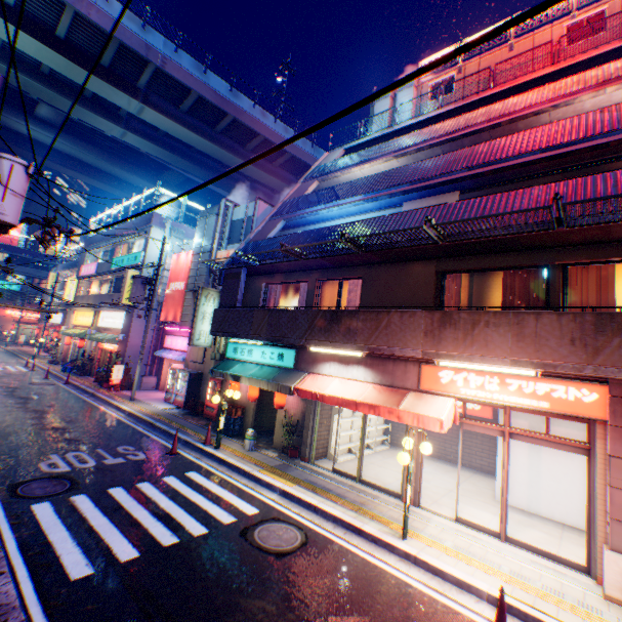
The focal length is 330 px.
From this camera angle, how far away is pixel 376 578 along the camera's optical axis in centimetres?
641

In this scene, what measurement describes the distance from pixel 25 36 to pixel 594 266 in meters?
35.4

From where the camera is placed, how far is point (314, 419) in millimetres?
12210

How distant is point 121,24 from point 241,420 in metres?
29.2

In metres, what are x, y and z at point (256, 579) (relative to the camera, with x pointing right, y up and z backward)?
(-0.97, -4.83, -6.00)

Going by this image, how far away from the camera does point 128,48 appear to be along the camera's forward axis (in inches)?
966

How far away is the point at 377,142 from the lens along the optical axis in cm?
1932

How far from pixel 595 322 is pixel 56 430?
56.8ft

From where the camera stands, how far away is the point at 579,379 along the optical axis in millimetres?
7195

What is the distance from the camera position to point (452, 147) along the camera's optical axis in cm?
1420

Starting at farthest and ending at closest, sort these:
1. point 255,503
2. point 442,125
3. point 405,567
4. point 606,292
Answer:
1. point 442,125
2. point 255,503
3. point 606,292
4. point 405,567

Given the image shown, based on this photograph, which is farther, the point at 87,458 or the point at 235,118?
the point at 235,118

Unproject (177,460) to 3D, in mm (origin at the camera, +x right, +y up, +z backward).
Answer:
(-4526, -5079, -11311)

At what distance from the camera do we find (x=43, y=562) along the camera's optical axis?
582 centimetres

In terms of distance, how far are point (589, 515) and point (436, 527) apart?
330cm

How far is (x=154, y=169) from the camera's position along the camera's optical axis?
145 feet

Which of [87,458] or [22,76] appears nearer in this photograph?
[87,458]

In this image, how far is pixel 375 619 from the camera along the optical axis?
17.7ft

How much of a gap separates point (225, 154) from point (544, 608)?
37.4 m

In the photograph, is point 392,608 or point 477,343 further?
point 477,343

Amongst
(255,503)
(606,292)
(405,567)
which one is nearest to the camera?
(405,567)

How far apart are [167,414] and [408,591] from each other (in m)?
14.1

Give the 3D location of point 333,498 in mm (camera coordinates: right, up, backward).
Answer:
(639, -5247, -9268)
